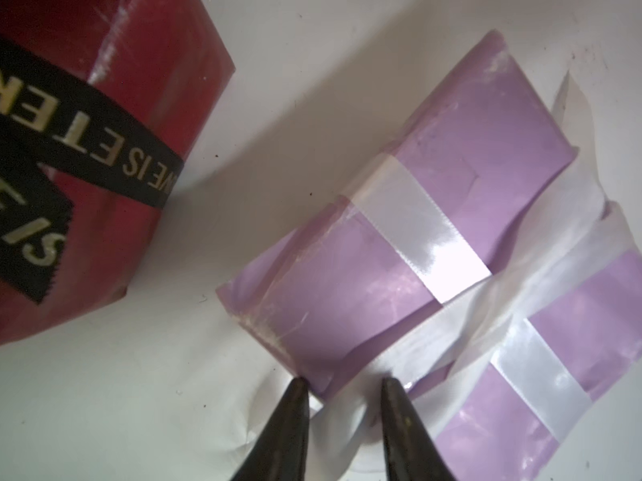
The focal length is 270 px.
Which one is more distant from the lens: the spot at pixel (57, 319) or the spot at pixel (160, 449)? The more distant is the spot at pixel (160, 449).
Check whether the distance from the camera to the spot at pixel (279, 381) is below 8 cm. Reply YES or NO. NO
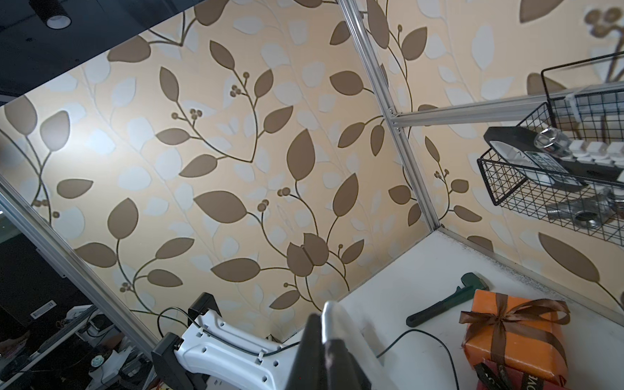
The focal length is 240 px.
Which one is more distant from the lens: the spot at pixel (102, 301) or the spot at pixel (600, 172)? The more distant is the spot at pixel (102, 301).
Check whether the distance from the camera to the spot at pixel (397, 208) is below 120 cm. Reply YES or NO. YES
